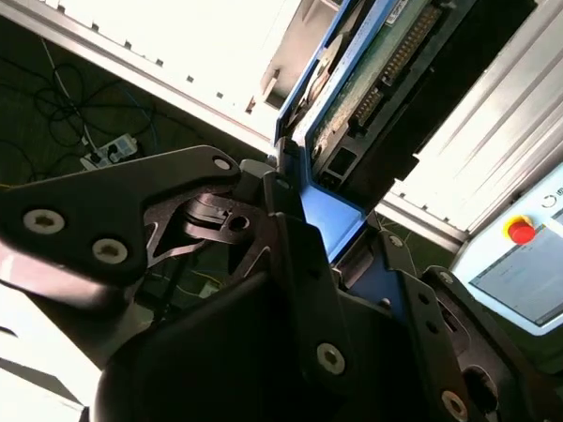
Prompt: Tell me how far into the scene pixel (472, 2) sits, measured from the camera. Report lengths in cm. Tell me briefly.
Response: The distance between the lens and pixel (472, 2) is 10 centimeters.

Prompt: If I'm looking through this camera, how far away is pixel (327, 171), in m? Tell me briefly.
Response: In this image, the depth of pixel (327, 171) is roughly 0.13 meters.

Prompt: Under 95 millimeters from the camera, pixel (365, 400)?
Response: Yes.

